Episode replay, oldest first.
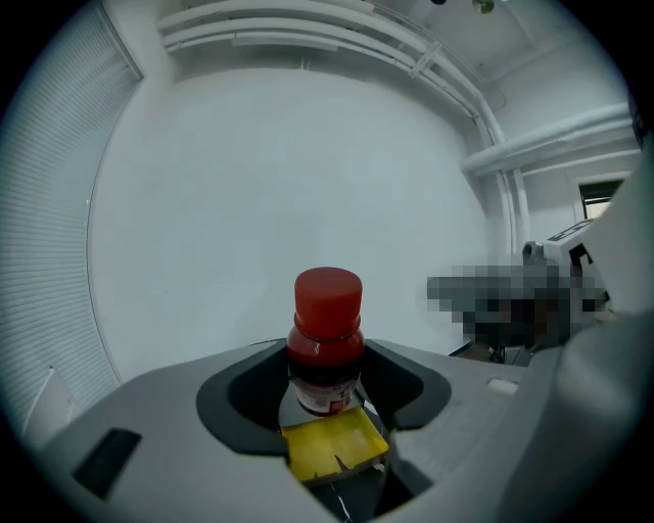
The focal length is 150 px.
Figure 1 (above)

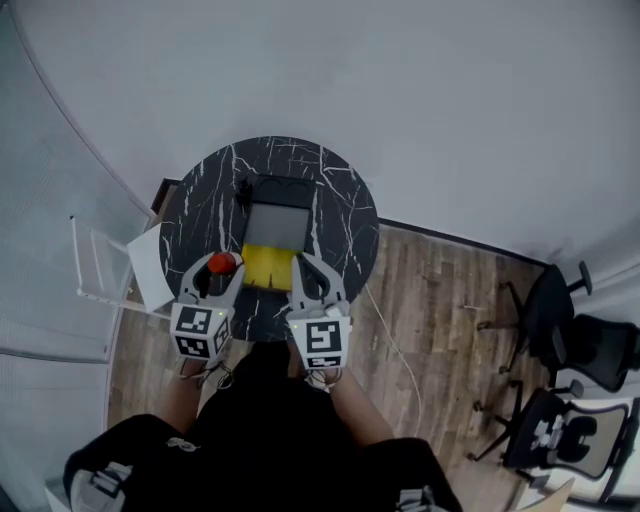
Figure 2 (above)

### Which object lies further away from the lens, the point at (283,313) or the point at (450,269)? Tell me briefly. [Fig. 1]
My answer is the point at (450,269).

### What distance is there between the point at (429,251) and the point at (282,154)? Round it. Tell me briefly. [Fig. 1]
approx 117 centimeters

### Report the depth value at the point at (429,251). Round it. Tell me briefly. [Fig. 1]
The camera is 103 centimeters from the point at (429,251).

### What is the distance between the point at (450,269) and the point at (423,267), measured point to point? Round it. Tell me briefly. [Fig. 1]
They're about 36 centimeters apart.

